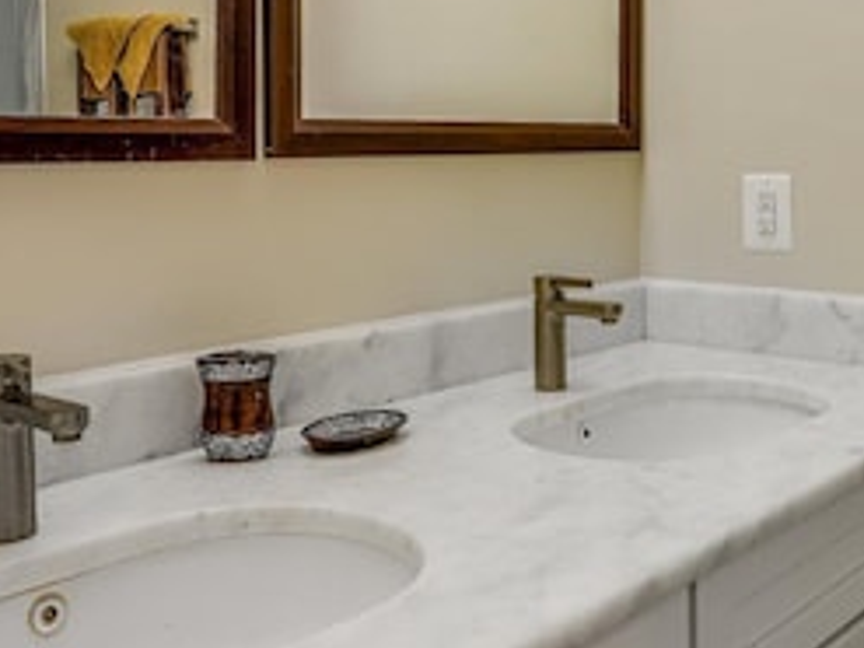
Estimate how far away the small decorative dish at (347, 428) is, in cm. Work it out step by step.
Opposite edges: (303, 440), (407, 420)
True size ≈ 11.0 cm
Size in pixels = √((407 − 303)² + (440 − 420)²) = 106 px
Focal length ≈ 1070 px
Depth = focal length × true size ÷ size in pixels = 1070 × 11.0 ÷ 106 = 111.0 cm
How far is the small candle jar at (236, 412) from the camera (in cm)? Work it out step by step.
Opposite edges: (237, 349), (237, 462)
True size ≈ 11.2 cm
Size in pixels = 462 − 349 = 113 px
Depth = focal length × true size ÷ size in pixels = 1070 × 11.2 ÷ 113 = 106.1 cm
